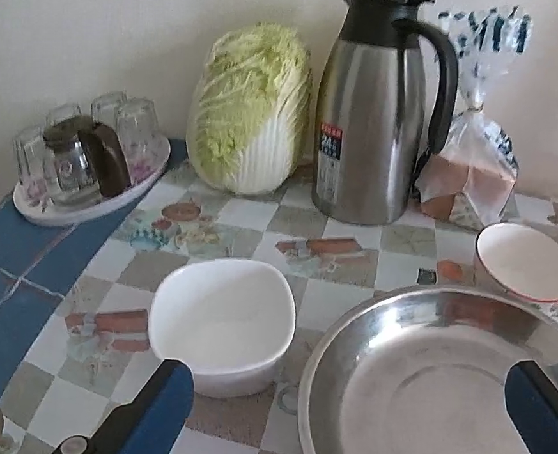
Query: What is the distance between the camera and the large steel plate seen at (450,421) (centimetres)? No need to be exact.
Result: 24 centimetres
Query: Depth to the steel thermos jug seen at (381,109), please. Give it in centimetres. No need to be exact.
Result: 39 centimetres
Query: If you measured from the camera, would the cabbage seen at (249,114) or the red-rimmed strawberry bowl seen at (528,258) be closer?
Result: the red-rimmed strawberry bowl
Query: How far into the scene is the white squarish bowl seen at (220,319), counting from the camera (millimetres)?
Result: 348 millimetres
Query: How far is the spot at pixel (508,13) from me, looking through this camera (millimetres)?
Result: 329 millimetres
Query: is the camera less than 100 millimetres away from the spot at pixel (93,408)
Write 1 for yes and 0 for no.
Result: 0
